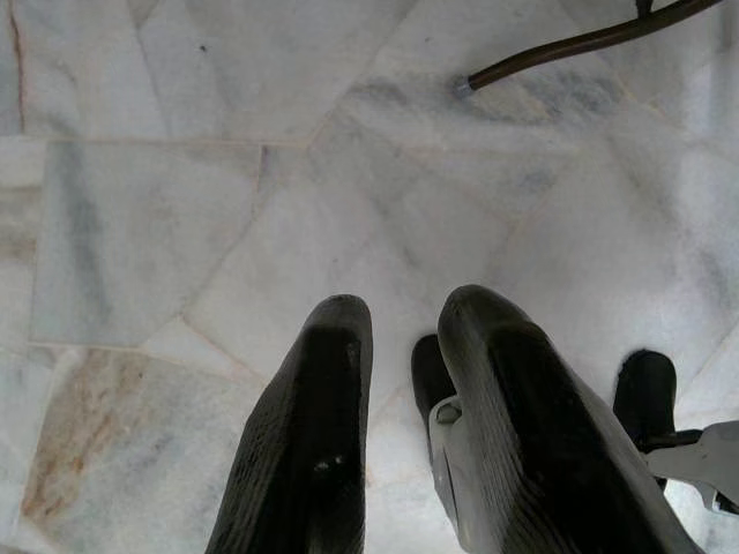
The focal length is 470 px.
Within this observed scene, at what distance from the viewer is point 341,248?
0.662 metres

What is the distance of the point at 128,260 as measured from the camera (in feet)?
2.230

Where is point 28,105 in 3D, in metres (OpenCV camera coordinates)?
(-0.520, -0.262, 0.705)

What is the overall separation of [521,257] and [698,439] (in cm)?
28.6

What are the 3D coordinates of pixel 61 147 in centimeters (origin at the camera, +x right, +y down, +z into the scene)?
(-46.5, -19.7, 69.7)

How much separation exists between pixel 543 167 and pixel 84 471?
0.773m

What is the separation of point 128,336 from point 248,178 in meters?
0.284

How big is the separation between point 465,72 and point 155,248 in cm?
51.2

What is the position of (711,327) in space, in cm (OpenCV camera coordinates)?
(45.5, 6.5, 63.0)

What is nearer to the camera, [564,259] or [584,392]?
[584,392]

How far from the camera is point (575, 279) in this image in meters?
0.641

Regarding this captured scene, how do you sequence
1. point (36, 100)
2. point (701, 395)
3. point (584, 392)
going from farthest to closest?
point (36, 100), point (701, 395), point (584, 392)

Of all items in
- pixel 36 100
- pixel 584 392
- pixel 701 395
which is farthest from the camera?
pixel 36 100

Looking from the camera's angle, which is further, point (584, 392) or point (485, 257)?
point (485, 257)

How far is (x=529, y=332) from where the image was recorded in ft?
0.236

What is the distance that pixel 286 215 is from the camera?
2.199 feet

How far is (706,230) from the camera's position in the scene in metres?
0.639

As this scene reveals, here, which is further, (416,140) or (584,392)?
(416,140)

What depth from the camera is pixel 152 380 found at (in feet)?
2.179

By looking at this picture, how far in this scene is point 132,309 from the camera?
2.211ft

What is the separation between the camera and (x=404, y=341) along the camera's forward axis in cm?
64.6

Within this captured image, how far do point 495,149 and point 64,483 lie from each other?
0.770m

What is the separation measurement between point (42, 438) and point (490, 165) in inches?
29.34
